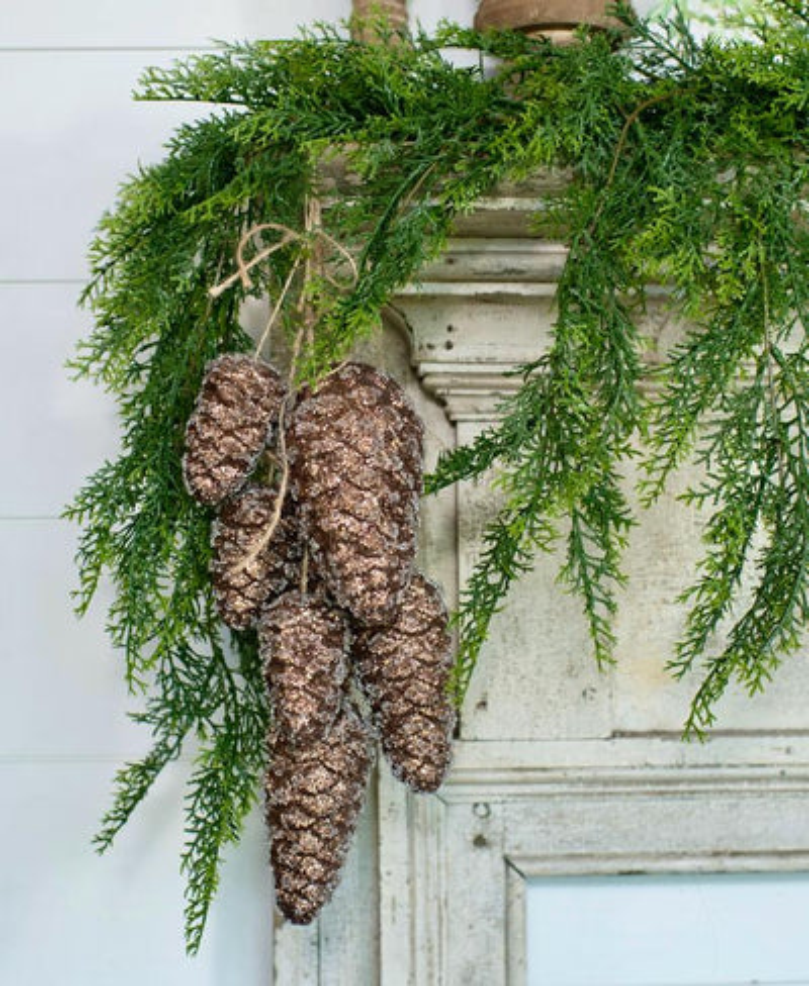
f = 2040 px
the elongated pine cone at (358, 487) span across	0.08 meters
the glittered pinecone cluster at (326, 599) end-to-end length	0.34 meters
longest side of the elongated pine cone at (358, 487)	0.16 meters
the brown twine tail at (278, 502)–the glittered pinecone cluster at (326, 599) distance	0.07 meters
